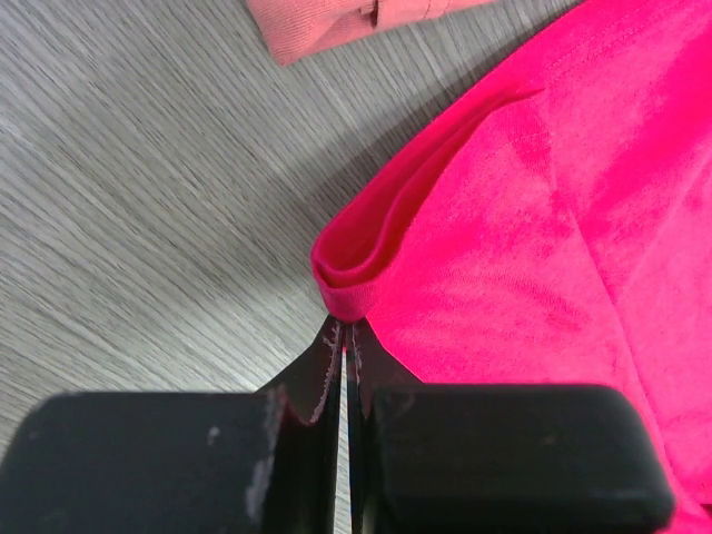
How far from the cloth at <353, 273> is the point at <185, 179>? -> About 6.1 centimeters.
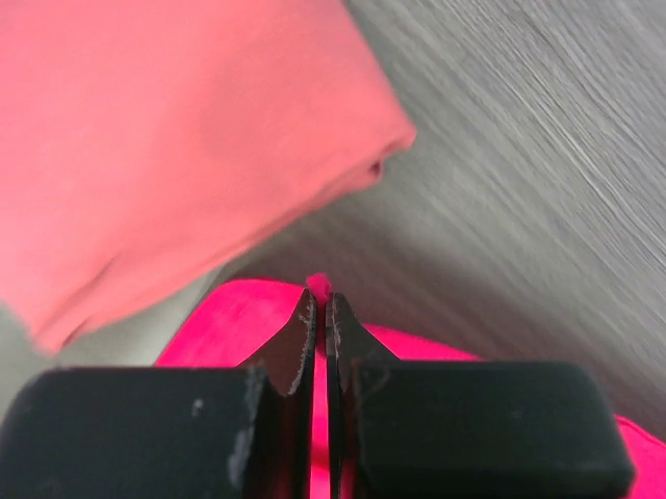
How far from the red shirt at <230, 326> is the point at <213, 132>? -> About 10.3 centimeters.
